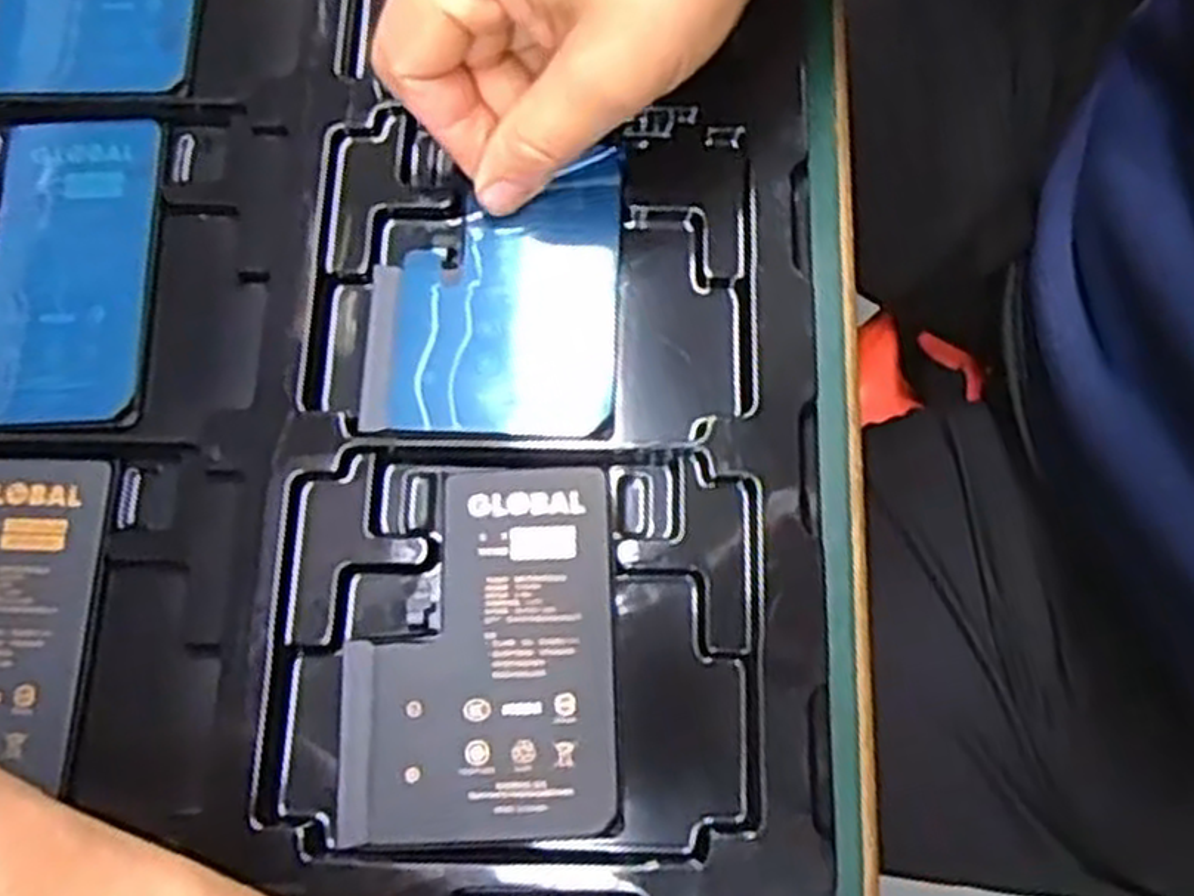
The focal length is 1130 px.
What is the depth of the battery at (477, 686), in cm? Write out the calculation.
Endpoints: (475, 470), (475, 847)
Real span ≈ 9.3 cm
Apparent span = 847 − 470 = 377 px
Depth = focal length × real span / apparent span = 1130 × 9.3 / 377 = 27.9 cm
